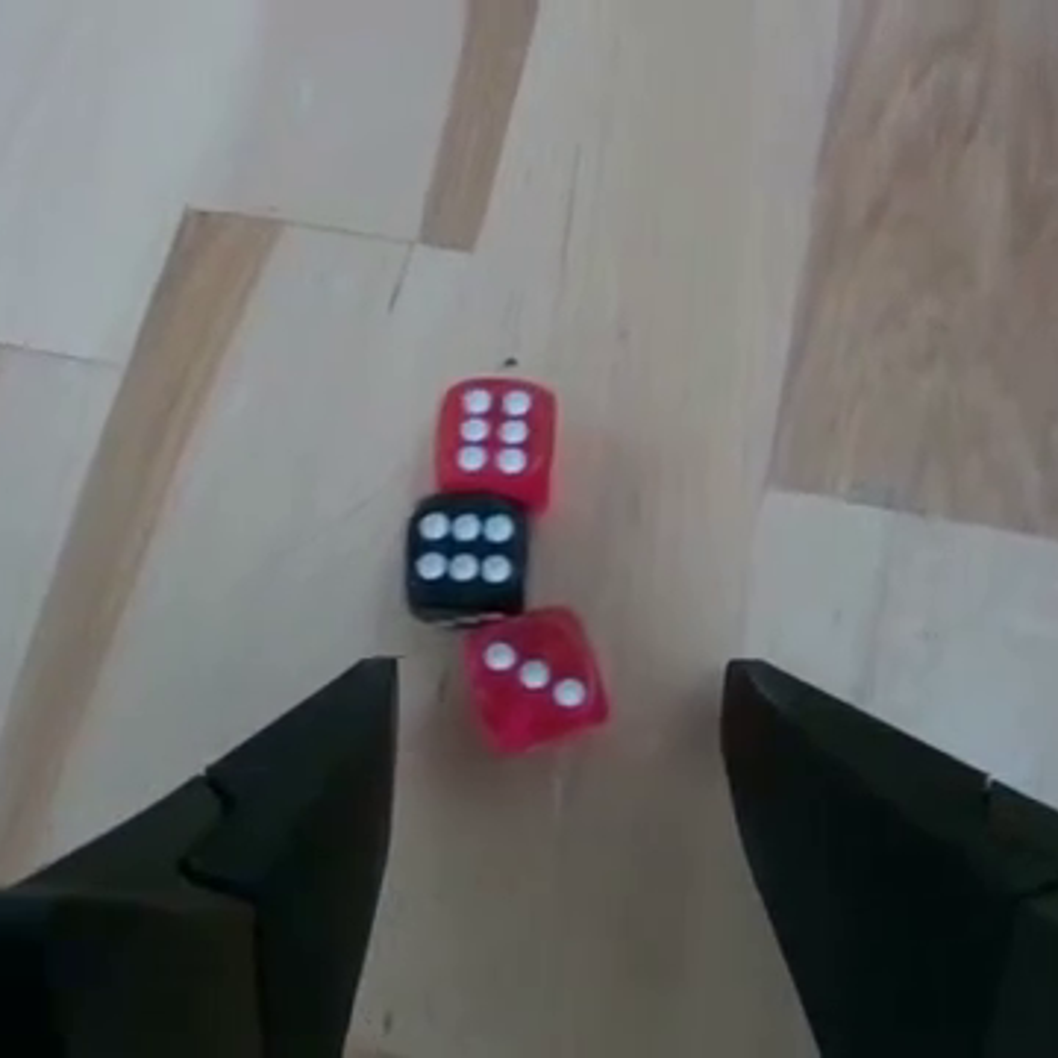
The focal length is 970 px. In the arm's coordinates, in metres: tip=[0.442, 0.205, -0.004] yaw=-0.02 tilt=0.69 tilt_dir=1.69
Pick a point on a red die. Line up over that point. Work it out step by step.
Red die: pixel (539, 692)
Going straight down, the gripper lands at: (572, 699)
Gap right in the image ≈ -0.004 m
Gap up in the image ≈ 0.000 m
Image right, in the arm's axes = (cos(yaw), sin(yaw)) = (cos(-0.02), sin(-0.02)) = (1.000, -0.020)
Image up, in the arm's axes = (-sin(yaw), cos(yaw)) = (0.020, 1.000)
Move = gap right × image right + gap up × image up = -0.004 × (1.000, -0.020) + 0.000 × (0.020, 1.000) = (-0.004, 0.000) m
Target = tip + move = (0.442, 0.205) + (-0.004, 0.000) = (0.438, 0.205) m
Distance to move = √((-0.004)² + 0.000²) = 0.004 m
Lined up before moving (within 0.02 m)? 0.004 < 0.02, so yes
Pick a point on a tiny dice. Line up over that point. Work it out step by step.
Tiny dice: pixel (465, 530)
Going straight down, the gripper lands at: (572, 699)
Gap right in the image ≈ -0.011 m
Gap up in the image ≈ 0.018 m
Image right, in the arm's axes = (cos(yaw), sin(yaw)) = (cos(-0.02), sin(-0.02)) = (1.000, -0.020)
Image up, in the arm's axes = (-sin(yaw), cos(yaw)) = (0.020, 1.000)
Move = gap right × image right + gap up × image up = -0.011 × (1.000, -0.020) + 0.018 × (0.020, 1.000) = (-0.011, 0.018) m
Target = tip + move = (0.442, 0.205) + (-0.011, 0.018) = (0.431, 0.223) m
Distance to move = √((-0.011)² + 0.018²) = 0.021 m
Lined up before moving (within 0.02 m)? 0.021 ≥ 0.02, so no
